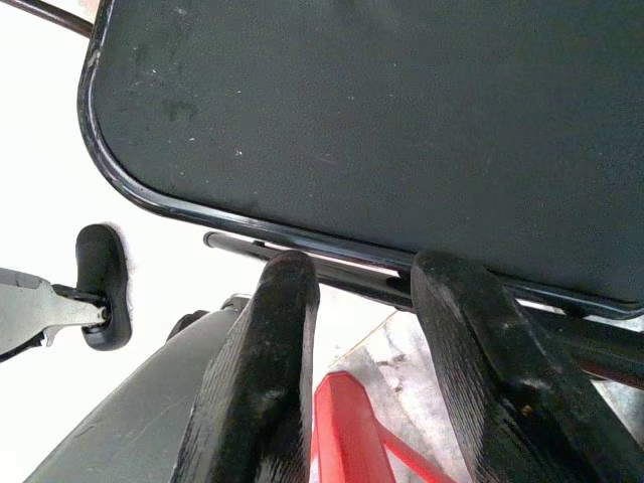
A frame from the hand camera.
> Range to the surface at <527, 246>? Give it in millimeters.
About 242 millimeters
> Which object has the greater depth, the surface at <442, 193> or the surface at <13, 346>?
The surface at <13, 346>
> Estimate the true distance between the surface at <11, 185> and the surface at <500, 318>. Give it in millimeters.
About 767 millimeters
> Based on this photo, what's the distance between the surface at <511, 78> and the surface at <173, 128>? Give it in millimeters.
About 197 millimeters
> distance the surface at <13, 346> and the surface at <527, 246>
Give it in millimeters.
About 513 millimeters
